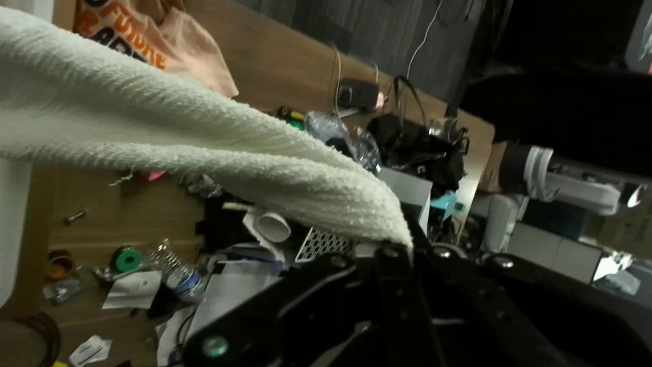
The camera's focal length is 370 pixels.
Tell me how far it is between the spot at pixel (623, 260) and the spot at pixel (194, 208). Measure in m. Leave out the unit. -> 4.32
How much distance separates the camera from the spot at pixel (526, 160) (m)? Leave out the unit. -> 2.89
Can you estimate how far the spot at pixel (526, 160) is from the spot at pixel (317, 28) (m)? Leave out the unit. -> 1.97
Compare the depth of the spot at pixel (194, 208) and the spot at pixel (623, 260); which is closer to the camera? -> spot at pixel (194, 208)
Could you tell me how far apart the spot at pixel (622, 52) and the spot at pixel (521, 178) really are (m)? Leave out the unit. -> 1.04
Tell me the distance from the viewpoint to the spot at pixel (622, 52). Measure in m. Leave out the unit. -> 2.48
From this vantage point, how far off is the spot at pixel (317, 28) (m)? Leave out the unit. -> 1.87
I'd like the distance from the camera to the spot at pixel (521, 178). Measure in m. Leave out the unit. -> 2.96
